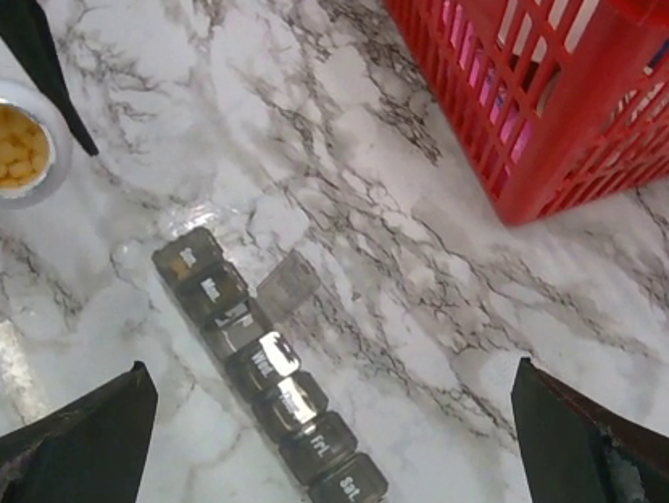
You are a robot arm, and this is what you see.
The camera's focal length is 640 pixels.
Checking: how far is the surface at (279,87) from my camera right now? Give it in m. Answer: 0.485 m.
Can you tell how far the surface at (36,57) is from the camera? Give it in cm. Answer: It's about 27.0 cm away.
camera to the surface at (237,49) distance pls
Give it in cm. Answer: Close to 50.1 cm.
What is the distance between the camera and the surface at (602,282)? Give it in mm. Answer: I'd estimate 419 mm.
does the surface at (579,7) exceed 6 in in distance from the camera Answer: yes
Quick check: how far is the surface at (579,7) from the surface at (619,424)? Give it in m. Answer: I'd say 0.213 m.
